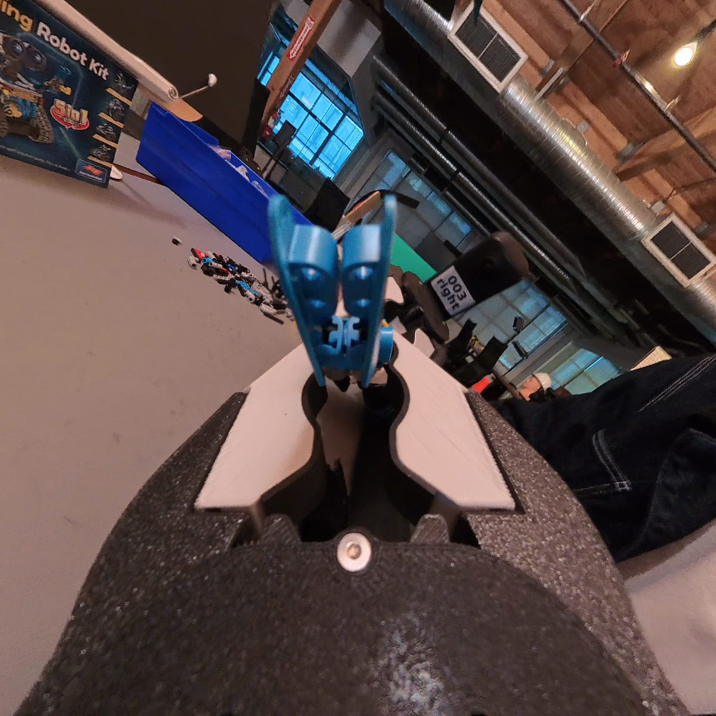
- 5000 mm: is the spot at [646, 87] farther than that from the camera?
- No
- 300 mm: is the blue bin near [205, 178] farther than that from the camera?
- Yes
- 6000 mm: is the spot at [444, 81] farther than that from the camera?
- No
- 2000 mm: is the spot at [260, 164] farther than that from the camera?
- Yes
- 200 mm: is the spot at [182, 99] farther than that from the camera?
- Yes
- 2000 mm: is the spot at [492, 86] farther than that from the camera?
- Yes
